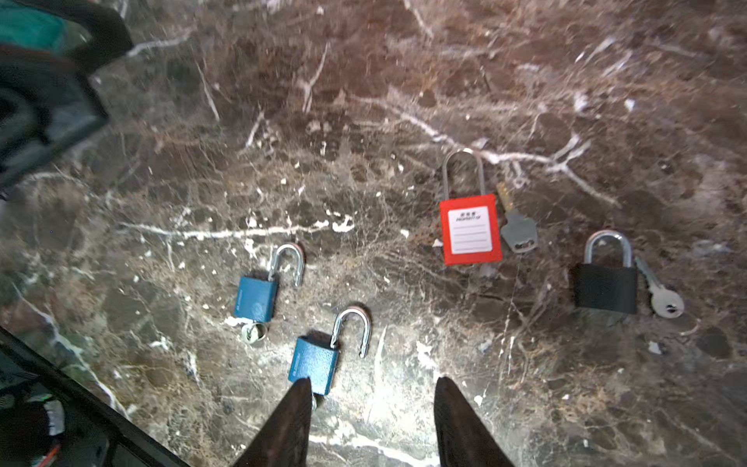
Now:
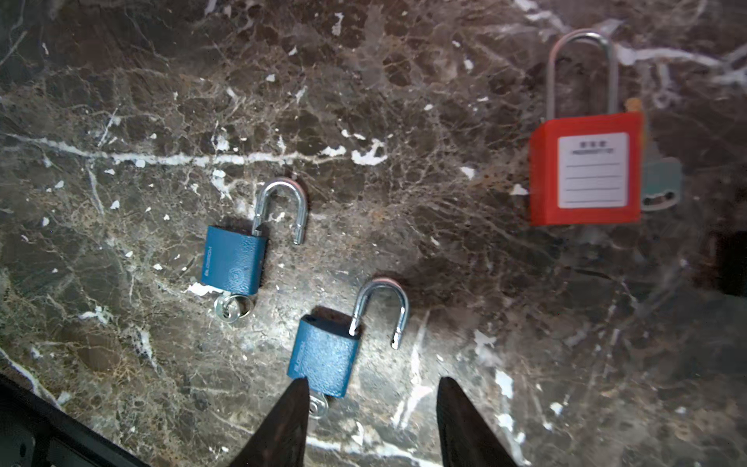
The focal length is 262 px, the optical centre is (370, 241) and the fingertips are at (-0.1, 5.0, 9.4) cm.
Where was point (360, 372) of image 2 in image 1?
[339, 378]
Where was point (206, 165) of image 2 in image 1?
[241, 236]
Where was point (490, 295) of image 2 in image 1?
[424, 316]
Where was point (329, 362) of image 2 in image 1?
[317, 369]
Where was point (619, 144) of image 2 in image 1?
[483, 213]
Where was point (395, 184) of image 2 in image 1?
[360, 243]
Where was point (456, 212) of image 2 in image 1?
[399, 259]
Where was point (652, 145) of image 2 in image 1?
[515, 211]
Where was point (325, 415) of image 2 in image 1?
[315, 413]
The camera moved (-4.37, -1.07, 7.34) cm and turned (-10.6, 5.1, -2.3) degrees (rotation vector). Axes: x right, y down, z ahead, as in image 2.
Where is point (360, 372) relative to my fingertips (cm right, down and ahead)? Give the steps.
In image 1: (339, 378)
Lens distortion: small
Corrected for the turn = (339, 378) rotated by (10.6, -5.1, 2.3) degrees = (314, 321)
Disparity in y = 321 - 372 = -51 px
Pixels from centre = 321 - 241 = 80 px
Depth = (focal length · move down - pixels from centre · move ahead) / disparity = (262 · (-1.07) - 80 · 7.34) / (-51) = (-280.34 - 587.2) / (-51) = -867.54 / (-51) = 17.0 cm
Right of the camera ≈ -0.7 cm
Down from the camera ≈ 7.9 cm
From the fingertips = (right, down, depth) - fingertips = (-0.7, 7.9, 17.0) - (-0.1, 5.0, 9.4) = (-0.6, 2.9, 7.6) cm
Would closing now pinch that exact spot? no
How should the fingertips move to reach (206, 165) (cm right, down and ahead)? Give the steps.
In image 1: (241, 236)
Lens distortion: small, but non-square pixels can throw off triangulation
Estimated depth ≈ 17.5 cm
Right of the camera ≈ -11.0 cm
Down from the camera ≈ -4.8 cm
From the fingertips = (right, down, depth) - fingertips = (-11.0, -4.8, 17.5) - (-0.1, 5.0, 9.4) = (-10.9, -9.8, 8.1) cm
Would closing now pinch that exact spot? no
